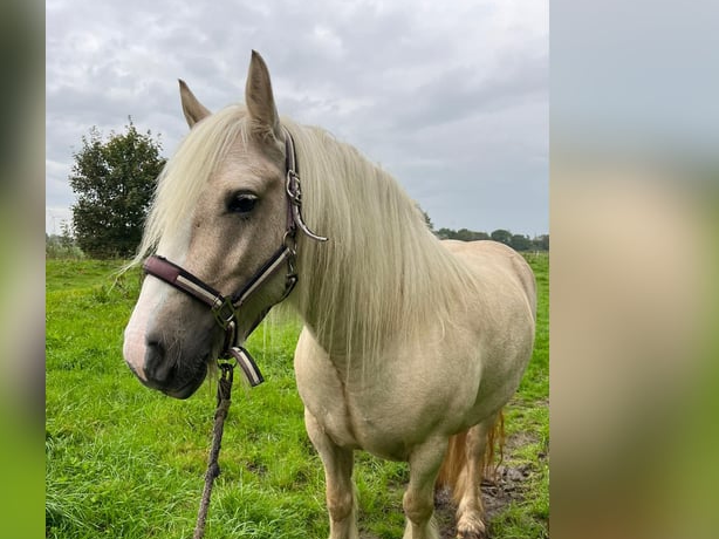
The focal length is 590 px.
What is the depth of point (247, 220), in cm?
131.5
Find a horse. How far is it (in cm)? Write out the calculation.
Location: (357, 314)
Endpoints: (179, 84), (484, 534)
Span in the image = √((484 − 179)² + (534 − 84)²) = 544 px
Physical span ≈ 150.0 cm
Depth = focal length × physical span / span in the image = 590 × 150.0 / 544 = 162.7 cm
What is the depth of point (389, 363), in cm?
167.1
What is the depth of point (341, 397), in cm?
173.4
